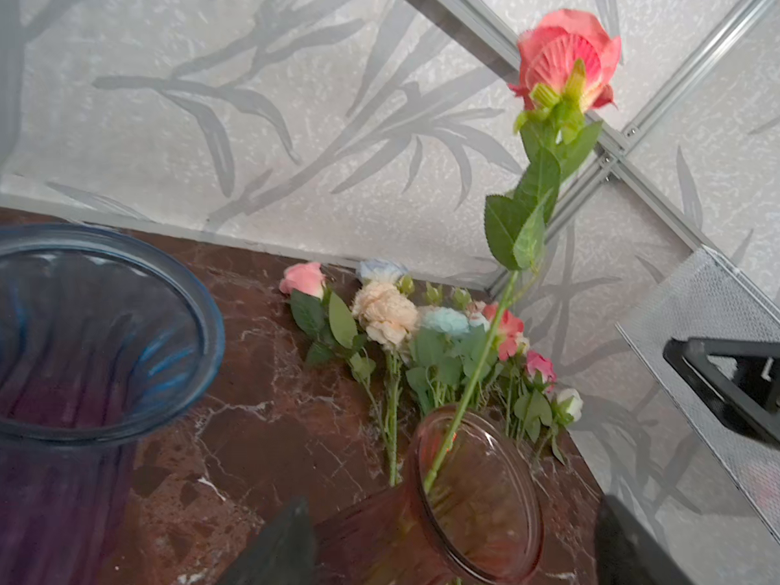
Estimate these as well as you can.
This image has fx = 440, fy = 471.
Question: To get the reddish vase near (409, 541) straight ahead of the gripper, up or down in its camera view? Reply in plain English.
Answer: Camera frame says down.

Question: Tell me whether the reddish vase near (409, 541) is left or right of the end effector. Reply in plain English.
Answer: My answer: left.

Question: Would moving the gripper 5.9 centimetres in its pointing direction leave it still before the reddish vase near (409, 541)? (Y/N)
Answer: Y

